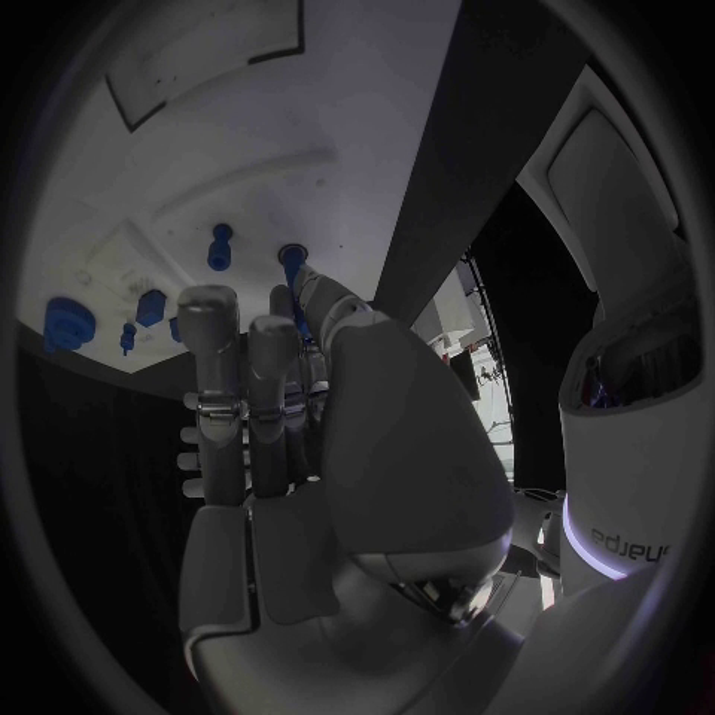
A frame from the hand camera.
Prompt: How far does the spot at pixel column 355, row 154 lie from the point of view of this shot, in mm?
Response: 85 millimeters.

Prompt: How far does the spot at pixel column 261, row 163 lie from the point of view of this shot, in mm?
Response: 74 millimeters.

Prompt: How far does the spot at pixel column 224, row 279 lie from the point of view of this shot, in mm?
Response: 131 millimeters.

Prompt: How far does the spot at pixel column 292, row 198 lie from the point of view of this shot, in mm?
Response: 95 millimeters.

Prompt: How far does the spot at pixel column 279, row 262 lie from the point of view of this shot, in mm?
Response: 137 millimeters.

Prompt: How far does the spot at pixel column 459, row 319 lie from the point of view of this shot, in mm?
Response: 1568 millimeters.

